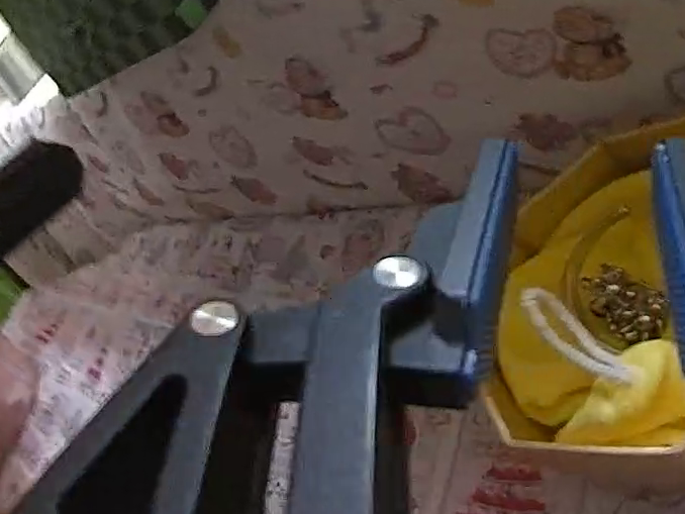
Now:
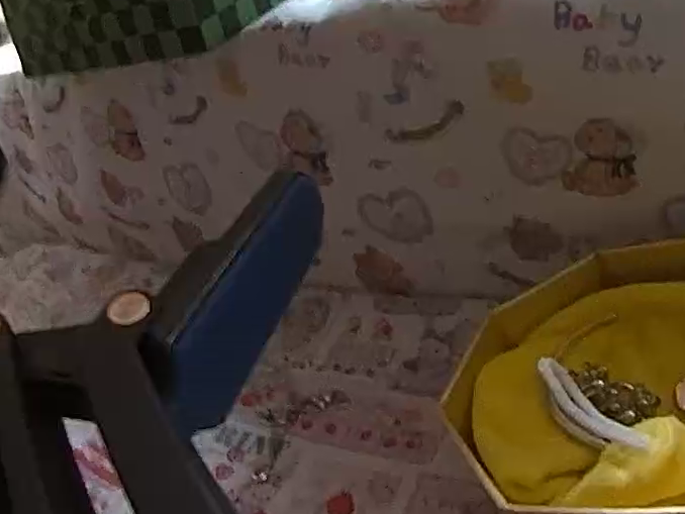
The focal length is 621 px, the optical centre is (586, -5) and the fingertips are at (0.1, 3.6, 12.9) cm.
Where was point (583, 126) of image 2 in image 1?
[556, 16]
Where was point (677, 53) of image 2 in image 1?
out of view
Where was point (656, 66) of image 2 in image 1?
out of view
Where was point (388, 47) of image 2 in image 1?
out of view
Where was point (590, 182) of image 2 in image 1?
[583, 67]
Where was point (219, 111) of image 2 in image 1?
[230, 75]
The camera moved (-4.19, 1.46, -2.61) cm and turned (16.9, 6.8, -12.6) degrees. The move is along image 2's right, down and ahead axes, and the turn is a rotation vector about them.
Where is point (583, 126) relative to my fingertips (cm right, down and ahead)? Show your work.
In image 1: (556, 16)
Lens distortion: small
Without the rotation = (556, 16) rotated by (-16.9, -6.8, 12.6) degrees = (452, 191)
Parallax in x = 452 - 583 = -131 px
Pixels from centre = 452 - 586 = -134 px
Depth = (focal length * move right - pixels from centre * move ahead) / parallax = (621 * (-4.19) - (-134) * (-2.61)) / (-131) = (-2601.99 - 349.74) / (-131) = -2951.73 / (-131) = 22.5 cm
Right of the camera = (x - centre x) * depth / focal length = (583 - 586) * 22.5 / 621 = -0.1 cm
Down from the camera = (y - centre y) * depth / focal length = (126 - (-5)) * 22.5 / 621 = 4.7 cm
From the fingertips = (right, down, depth) - fingertips = (-0.1, 4.7, 22.5) - (0.1, 3.6, 12.9) = (-0.2, 1.1, 9.6) cm
If I closed now, would that point be between the fingertips? no
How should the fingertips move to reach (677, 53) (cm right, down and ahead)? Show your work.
In image 1: out of view, so can't triangulate
Depth ≈ 20.7 cm
Right of the camera = (x - centre x) * depth / focal length = (677 - 586) * 20.7 / 621 = 3.0 cm
Down from the camera = (y - centre y) * depth / focal length = (53 - (-5)) * 20.7 / 621 = 1.9 cm
From the fingertips = (right, down, depth) - fingertips = (3.0, 1.9, 20.7) - (0.1, 3.6, 12.9) = (2.9, -1.7, 7.8) cm
If I closed now, would that point be between the fingertips? no
